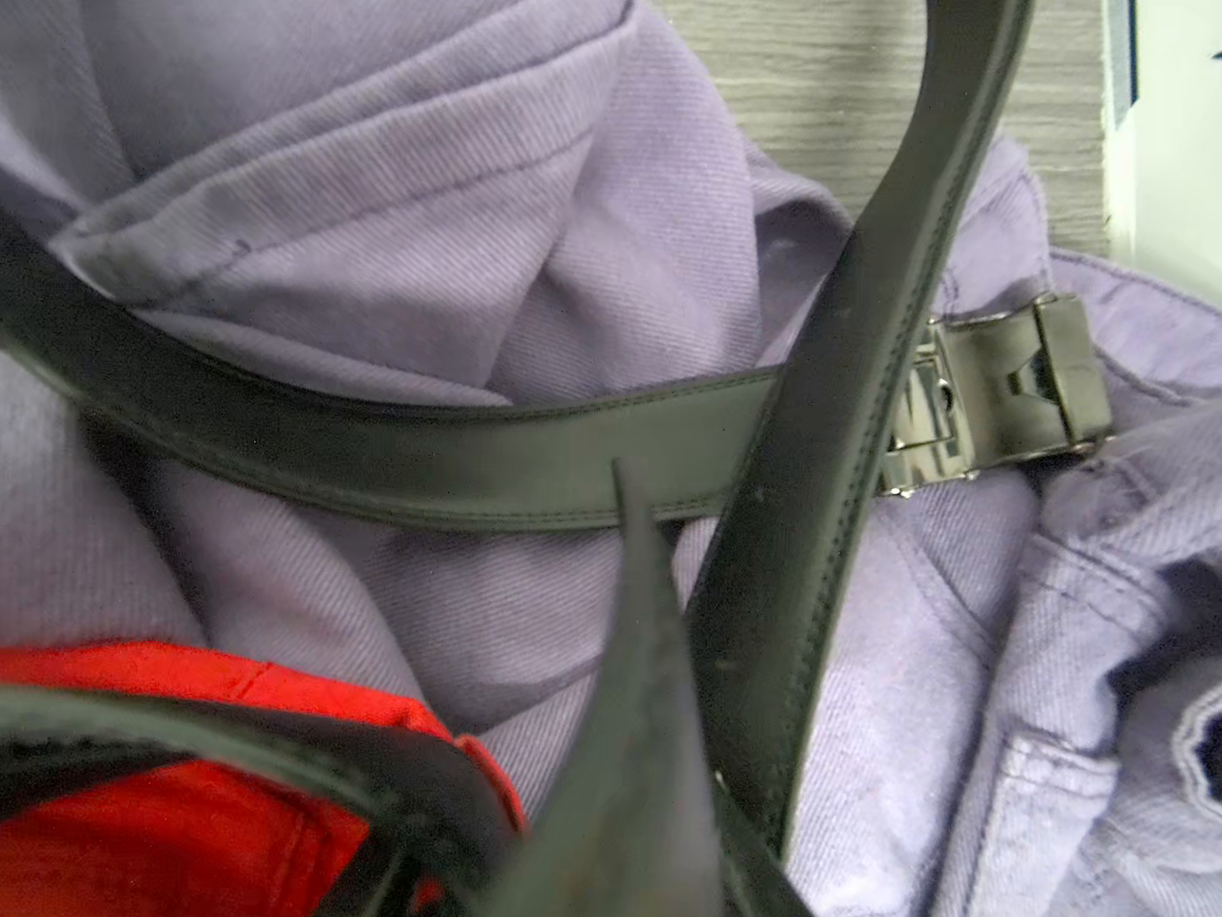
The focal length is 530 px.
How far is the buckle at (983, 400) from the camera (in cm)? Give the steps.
True size ≈ 3.3 cm
Endpoints: (964, 322), (999, 464)
Size in pixels = √((999 − 964)² + (464 − 322)²) = 146 px
Depth = focal length × true size / size in pixels = 530 × 3.3 / 146 = 12.0 cm
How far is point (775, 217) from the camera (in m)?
0.135
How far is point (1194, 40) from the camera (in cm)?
18.5
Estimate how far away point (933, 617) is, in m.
0.127
